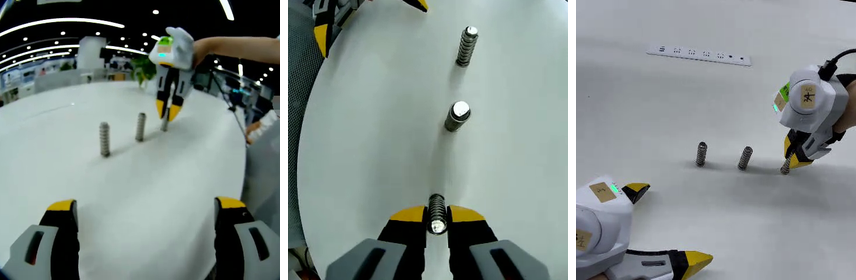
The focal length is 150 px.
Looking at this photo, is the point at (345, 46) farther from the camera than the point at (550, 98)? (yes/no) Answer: Yes.
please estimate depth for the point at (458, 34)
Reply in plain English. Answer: The point at (458, 34) sits about 0.163 meters away.
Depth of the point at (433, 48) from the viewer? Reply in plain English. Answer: Estimated at 0.162 meters.
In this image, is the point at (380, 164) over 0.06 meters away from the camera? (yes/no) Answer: Yes.
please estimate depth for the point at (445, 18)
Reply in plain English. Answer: Close to 0.167 meters.
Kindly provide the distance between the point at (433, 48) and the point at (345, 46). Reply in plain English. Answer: Roughly 0.145 meters in a straight line.
